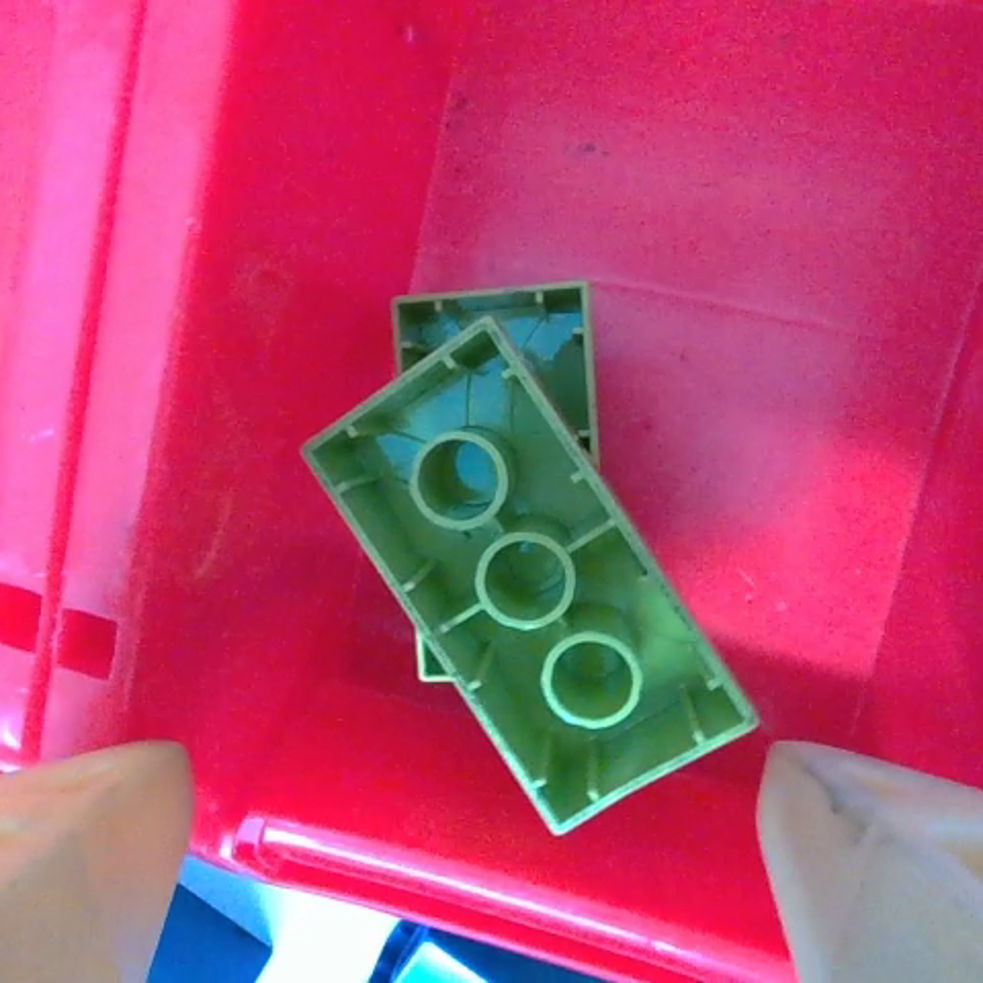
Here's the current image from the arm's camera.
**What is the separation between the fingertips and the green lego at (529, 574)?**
around 32 millimeters

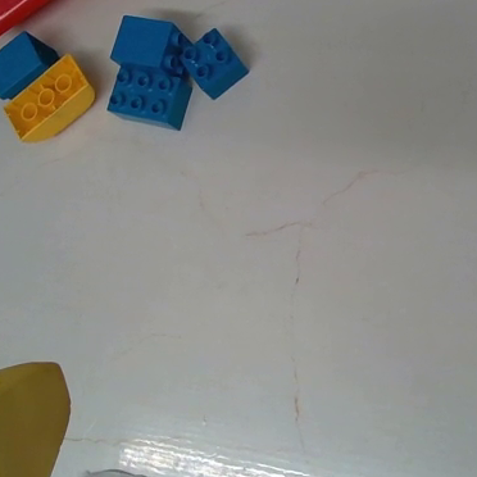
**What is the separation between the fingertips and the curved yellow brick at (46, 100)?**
around 336 millimeters

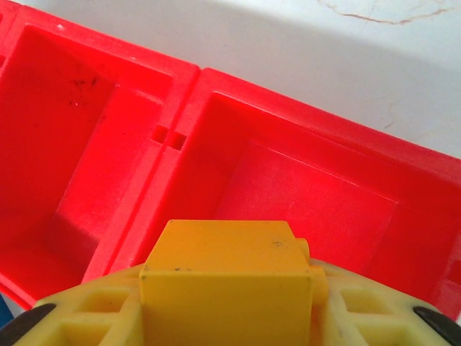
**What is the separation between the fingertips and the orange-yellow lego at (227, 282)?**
around 36 millimeters

